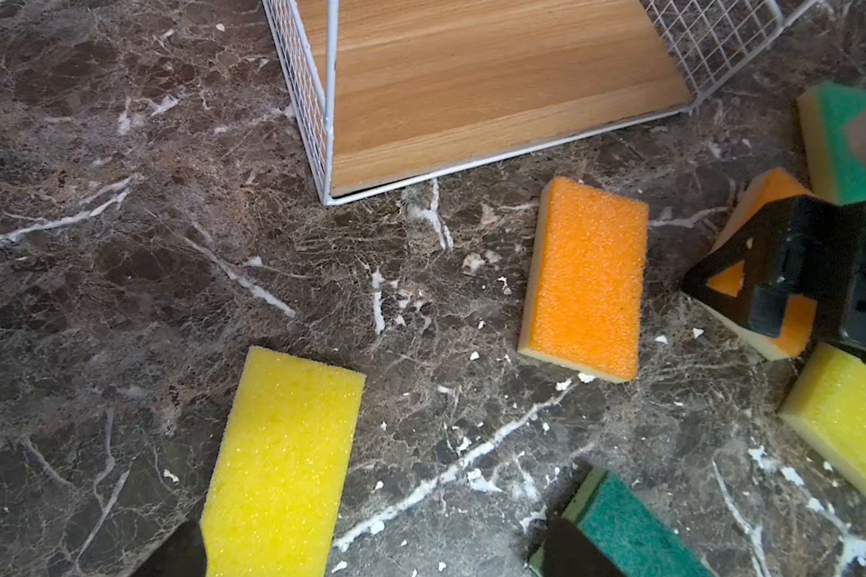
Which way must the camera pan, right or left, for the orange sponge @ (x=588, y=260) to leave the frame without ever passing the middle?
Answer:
Left
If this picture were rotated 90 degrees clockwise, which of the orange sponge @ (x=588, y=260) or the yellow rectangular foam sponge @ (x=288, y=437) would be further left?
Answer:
The yellow rectangular foam sponge
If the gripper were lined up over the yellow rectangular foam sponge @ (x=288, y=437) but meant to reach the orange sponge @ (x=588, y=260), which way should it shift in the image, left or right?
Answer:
Right
